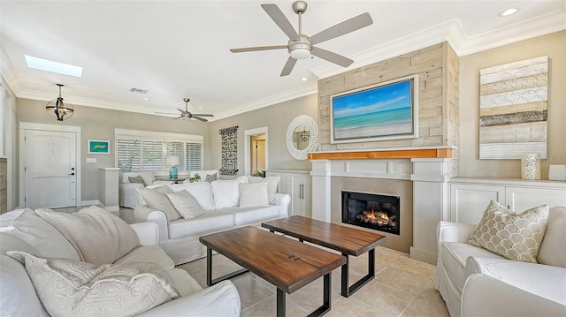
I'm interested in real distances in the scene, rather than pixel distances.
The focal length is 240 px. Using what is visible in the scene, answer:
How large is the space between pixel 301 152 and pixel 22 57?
475 centimetres

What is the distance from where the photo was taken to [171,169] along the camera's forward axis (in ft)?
22.3

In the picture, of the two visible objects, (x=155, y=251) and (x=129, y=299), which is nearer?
(x=129, y=299)

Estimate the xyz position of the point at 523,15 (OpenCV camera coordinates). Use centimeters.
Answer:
(250, -148, 248)

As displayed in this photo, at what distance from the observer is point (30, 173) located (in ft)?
17.7

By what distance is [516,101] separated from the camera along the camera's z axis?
271 cm

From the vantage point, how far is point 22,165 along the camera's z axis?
208 inches

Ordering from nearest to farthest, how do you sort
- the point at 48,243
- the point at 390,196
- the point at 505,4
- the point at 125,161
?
the point at 48,243 → the point at 505,4 → the point at 390,196 → the point at 125,161

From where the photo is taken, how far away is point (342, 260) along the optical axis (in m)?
1.77

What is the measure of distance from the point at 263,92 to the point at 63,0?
11.1 feet

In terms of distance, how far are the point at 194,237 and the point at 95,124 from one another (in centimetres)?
523

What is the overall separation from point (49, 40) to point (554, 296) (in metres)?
5.06

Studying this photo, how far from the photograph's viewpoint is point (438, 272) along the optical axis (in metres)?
2.12

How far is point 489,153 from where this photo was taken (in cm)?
286

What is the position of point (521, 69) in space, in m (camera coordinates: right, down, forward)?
(2.67, -1.00, 2.69)

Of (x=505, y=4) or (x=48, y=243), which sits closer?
(x=48, y=243)

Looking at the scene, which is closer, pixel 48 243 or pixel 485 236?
pixel 48 243

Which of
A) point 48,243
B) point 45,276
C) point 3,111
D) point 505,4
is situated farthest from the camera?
point 3,111

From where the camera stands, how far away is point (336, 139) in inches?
149

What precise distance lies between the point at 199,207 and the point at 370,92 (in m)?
2.86

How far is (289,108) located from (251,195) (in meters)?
2.37

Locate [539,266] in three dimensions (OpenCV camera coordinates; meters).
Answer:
(1.45, 0.61, 1.36)

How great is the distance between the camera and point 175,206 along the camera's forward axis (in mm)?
3039
